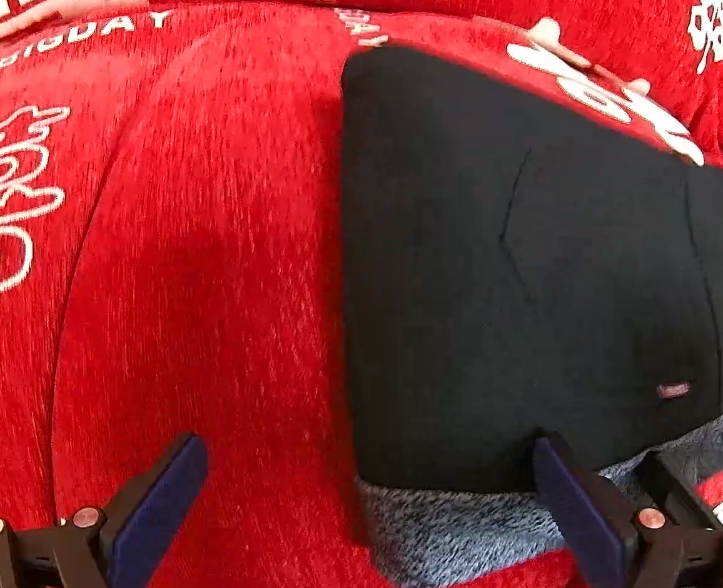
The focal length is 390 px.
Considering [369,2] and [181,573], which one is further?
[369,2]

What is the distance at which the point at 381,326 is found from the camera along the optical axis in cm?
12.4

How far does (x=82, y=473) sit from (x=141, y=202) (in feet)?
0.453

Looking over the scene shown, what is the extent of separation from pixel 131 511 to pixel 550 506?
108mm

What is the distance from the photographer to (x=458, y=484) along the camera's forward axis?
102mm

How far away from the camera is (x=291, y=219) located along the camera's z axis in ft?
0.591

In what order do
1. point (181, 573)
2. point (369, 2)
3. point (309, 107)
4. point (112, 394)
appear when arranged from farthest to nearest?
1. point (369, 2)
2. point (309, 107)
3. point (112, 394)
4. point (181, 573)

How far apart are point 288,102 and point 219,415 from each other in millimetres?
185

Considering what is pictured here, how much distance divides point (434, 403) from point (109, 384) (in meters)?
0.136

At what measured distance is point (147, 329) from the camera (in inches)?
5.98

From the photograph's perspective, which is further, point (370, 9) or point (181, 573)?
point (370, 9)

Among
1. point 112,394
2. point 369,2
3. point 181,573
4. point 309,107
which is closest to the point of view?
point 181,573

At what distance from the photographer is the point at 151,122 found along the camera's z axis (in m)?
0.217

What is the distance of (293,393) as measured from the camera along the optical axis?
0.151 metres

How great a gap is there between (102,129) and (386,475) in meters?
0.279

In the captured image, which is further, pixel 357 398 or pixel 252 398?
pixel 252 398

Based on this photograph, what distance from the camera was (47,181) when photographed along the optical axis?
17.8cm

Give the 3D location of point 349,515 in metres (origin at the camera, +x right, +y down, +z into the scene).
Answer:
(-0.005, 0.088, 0.137)

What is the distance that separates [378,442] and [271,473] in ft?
0.175

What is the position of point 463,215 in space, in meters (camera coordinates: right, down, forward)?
(0.035, -0.027, 0.127)

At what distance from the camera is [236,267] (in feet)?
0.548

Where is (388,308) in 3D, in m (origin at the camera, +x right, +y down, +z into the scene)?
(0.009, 0.004, 0.124)

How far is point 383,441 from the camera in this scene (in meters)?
0.112
